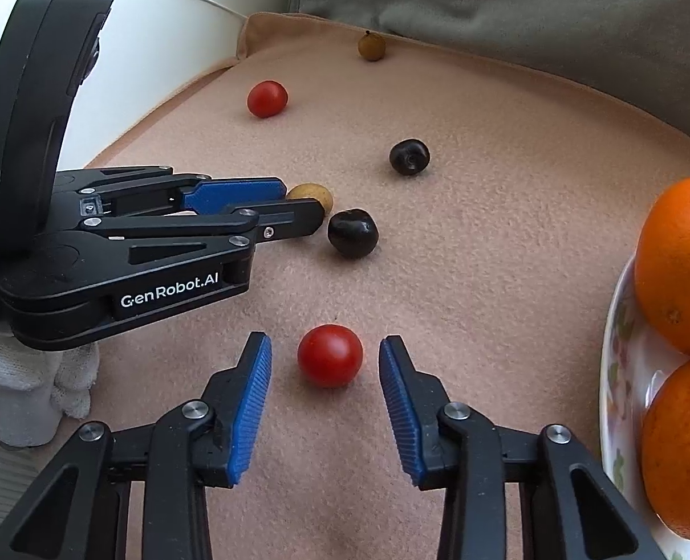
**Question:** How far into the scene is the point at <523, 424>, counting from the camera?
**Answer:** Looks like 4.6 in.

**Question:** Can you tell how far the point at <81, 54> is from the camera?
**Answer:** Around 2.2 in.

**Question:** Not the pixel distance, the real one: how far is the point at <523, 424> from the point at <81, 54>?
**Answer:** My estimate is 7.4 in.

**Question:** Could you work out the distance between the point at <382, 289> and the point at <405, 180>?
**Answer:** About 2.9 in, straight-line.

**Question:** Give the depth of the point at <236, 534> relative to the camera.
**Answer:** That's 4.2 in.

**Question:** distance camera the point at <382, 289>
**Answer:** Maybe 6.4 in.

